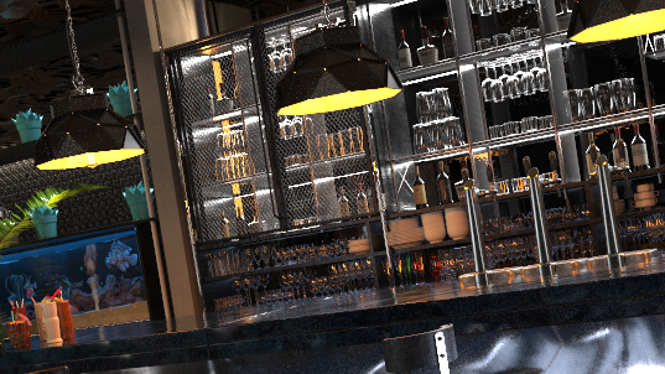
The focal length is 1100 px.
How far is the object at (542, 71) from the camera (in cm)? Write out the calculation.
Edge pixels: (540, 56), (544, 92)
Physical size: about 23.2 cm
Size in the image = sqrt((544 - 540)^2 + (92 - 56)^2) = 36 px
Distance from the camera = focal length * physical size / size in the image = 1100 * 23.2 / 36 = 708.9 cm
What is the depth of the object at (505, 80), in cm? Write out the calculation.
Edge pixels: (500, 62), (509, 98)
Physical size: about 24.2 cm
Size in the image = sqrt((509 - 500)^2 + (98 - 62)^2) = 37 px
Distance from the camera = focal length * physical size / size in the image = 1100 * 24.2 / 37 = 719.5 cm
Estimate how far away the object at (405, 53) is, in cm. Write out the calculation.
Edge pixels: (401, 30), (406, 70)
Physical size: about 27.2 cm
Size in the image = sqrt((406 - 401)^2 + (70 - 30)^2) = 40 px
Distance from the camera = focal length * physical size / size in the image = 1100 * 27.2 / 40 = 748.0 cm
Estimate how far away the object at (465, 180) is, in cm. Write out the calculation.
Edge pixels: (464, 159), (461, 200)
Physical size: about 27.4 cm
Size in the image = sqrt((464 - 461)^2 + (200 - 159)^2) = 41 px
Distance from the camera = focal length * physical size / size in the image = 1100 * 27.4 / 41 = 735.1 cm
